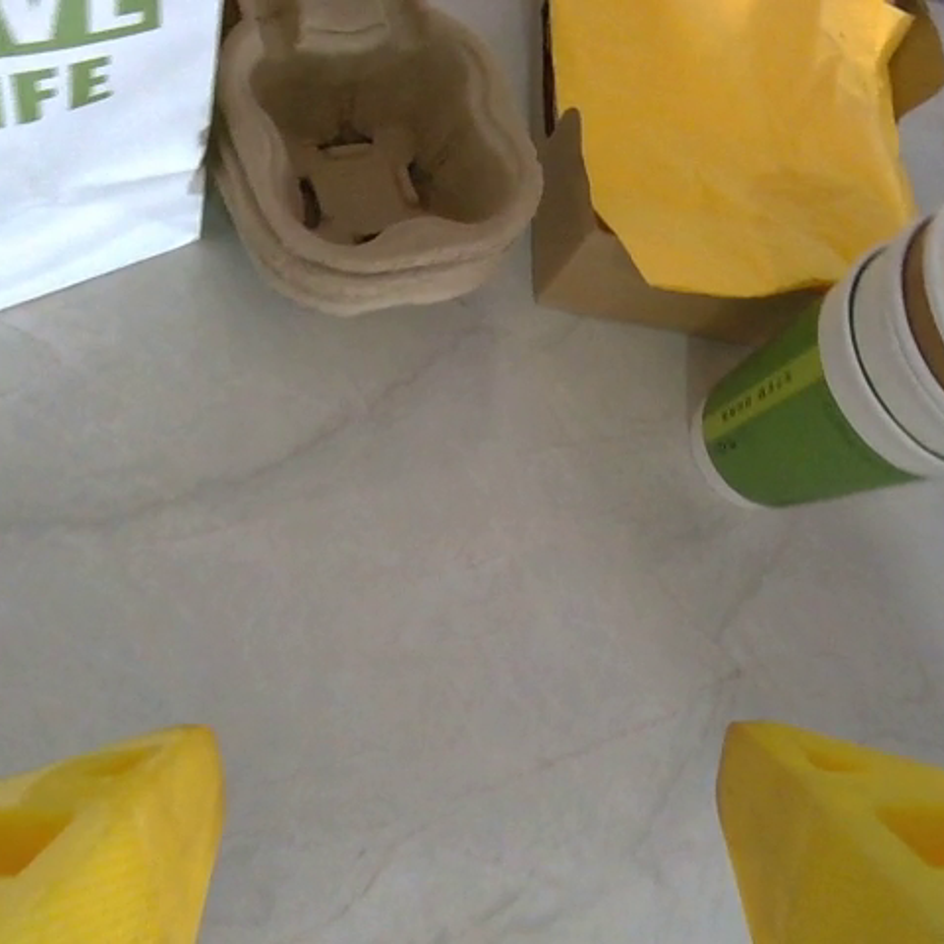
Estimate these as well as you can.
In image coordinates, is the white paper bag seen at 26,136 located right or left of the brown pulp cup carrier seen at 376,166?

left

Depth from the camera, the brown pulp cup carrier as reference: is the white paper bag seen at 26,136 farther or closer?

closer

